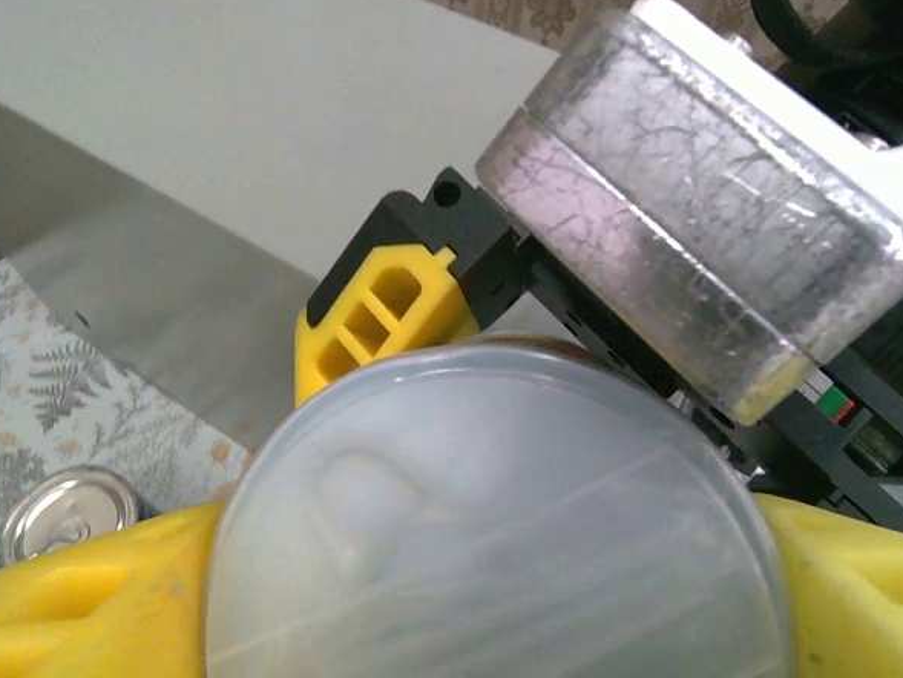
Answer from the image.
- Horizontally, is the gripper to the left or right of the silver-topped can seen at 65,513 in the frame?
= right
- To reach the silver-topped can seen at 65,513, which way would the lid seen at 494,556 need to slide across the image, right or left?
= left
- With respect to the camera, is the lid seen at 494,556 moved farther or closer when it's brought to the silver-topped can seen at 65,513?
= farther
